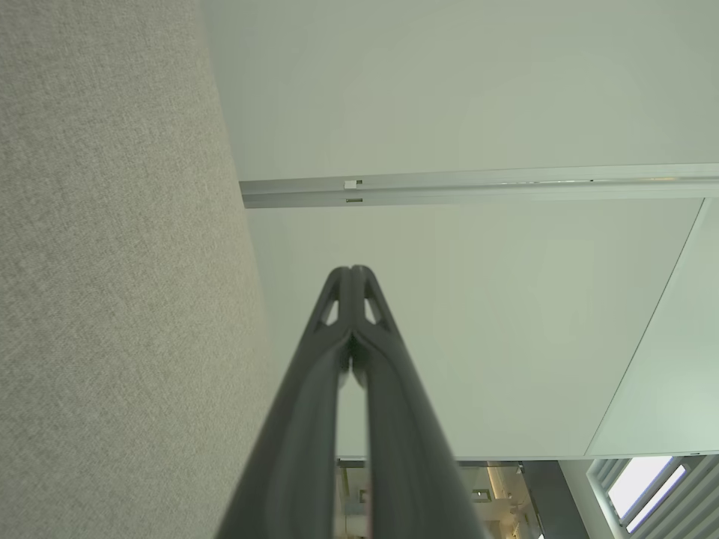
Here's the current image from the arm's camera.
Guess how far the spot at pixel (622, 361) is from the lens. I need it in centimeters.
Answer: Somewhere near 105.7 cm.
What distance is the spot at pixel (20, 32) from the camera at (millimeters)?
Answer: Its depth is about 138 mm.
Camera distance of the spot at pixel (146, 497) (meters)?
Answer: Close to 0.228 m.
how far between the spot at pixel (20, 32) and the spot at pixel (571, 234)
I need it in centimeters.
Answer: About 95.5 cm.
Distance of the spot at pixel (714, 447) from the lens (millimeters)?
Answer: Its depth is about 1195 mm.
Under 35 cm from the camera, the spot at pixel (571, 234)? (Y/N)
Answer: N.
